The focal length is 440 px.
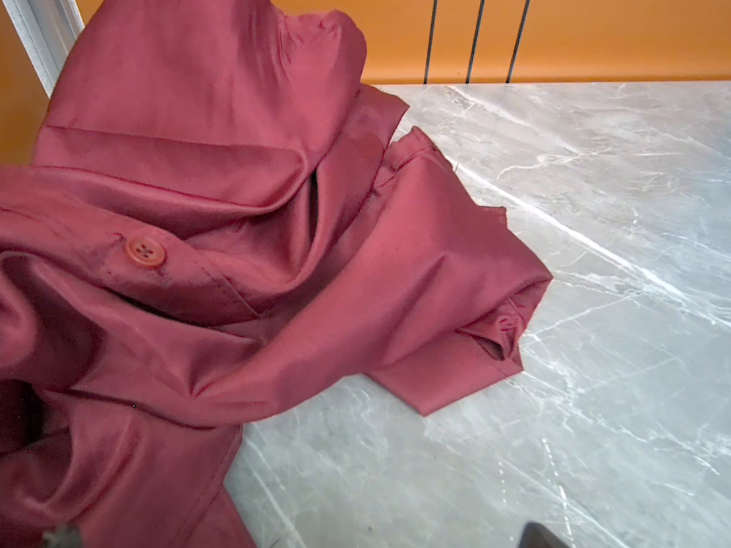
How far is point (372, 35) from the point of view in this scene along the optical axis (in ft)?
1.341

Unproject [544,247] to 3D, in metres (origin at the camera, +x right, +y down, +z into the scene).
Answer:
(0.095, -0.012, 0.259)

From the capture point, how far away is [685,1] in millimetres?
399

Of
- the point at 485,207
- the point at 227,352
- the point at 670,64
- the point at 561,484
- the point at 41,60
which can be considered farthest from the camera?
the point at 670,64

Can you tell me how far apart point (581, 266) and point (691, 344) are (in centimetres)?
5.6

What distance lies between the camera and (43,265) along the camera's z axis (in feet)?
0.362

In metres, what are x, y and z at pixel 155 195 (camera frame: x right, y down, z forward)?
(-0.081, -0.028, 0.163)

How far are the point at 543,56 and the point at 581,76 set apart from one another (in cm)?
4.1

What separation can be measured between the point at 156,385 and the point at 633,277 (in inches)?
9.11

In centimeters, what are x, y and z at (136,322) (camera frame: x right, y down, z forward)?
(-6.9, 1.4, 12.3)

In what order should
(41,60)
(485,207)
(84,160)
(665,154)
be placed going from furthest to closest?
1. (41,60)
2. (665,154)
3. (485,207)
4. (84,160)

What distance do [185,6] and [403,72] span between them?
277 millimetres

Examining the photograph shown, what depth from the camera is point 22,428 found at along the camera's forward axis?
137mm

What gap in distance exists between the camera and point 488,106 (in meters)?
0.365

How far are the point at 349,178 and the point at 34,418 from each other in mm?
153

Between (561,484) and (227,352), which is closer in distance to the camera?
(227,352)

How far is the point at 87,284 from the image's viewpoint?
11.8cm

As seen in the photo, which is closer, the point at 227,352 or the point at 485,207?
the point at 227,352

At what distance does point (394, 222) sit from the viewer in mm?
184

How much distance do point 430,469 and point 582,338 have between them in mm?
96

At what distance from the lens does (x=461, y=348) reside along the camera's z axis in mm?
194

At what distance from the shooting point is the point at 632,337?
220 mm

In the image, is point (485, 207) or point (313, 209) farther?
point (485, 207)
